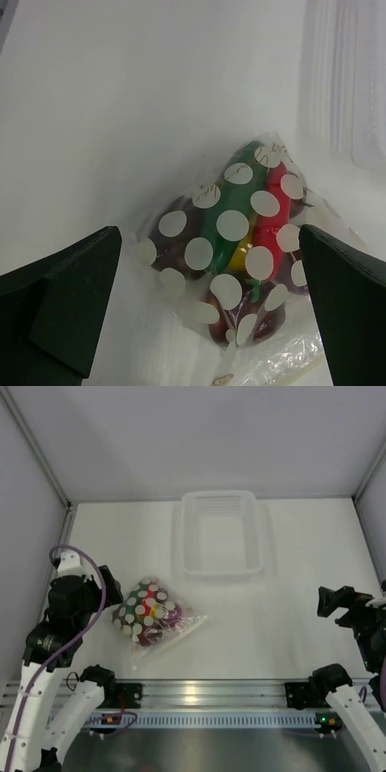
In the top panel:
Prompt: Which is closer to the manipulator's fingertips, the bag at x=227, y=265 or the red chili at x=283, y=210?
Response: The bag.

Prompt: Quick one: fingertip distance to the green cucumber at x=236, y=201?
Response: 149mm.

